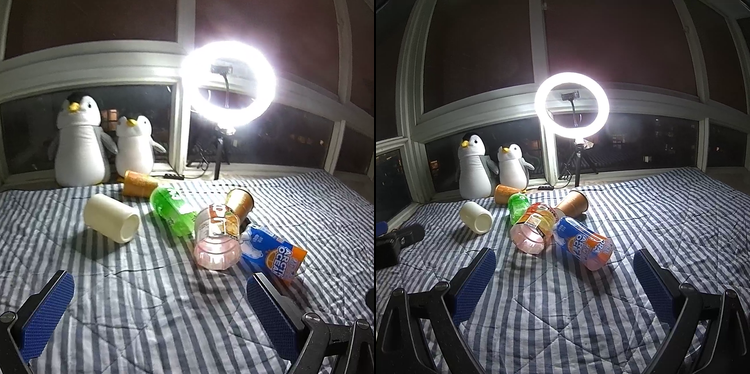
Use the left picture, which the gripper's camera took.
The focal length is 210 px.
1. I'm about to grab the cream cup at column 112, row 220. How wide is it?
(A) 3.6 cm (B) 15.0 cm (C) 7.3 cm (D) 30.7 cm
(C)
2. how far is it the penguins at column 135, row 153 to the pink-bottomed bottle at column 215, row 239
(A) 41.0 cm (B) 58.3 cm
(A)
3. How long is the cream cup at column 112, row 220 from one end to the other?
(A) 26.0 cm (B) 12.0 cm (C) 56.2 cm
(B)
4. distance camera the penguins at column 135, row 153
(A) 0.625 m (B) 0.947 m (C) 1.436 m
(A)
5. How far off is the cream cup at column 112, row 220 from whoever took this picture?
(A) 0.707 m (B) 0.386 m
(B)
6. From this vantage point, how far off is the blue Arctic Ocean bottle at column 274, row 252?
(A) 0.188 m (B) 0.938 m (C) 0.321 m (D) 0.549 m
(C)
